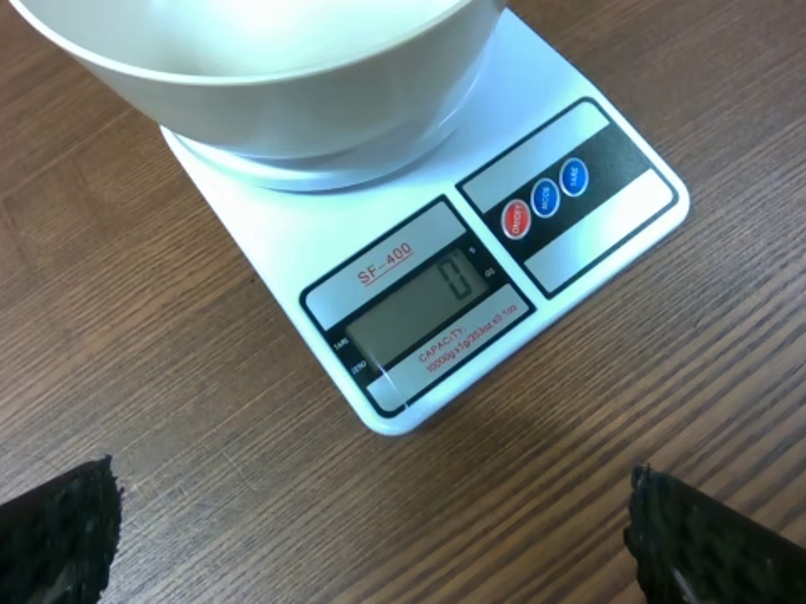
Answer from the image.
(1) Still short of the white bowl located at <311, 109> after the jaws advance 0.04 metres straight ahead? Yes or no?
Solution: Yes
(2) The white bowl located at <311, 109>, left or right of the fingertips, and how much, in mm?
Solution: 19 to the left
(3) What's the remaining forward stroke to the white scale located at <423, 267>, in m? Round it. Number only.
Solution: 0.12
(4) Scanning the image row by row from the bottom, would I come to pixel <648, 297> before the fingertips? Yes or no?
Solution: No
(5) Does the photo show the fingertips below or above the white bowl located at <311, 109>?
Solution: Below
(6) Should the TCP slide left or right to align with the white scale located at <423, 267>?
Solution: right
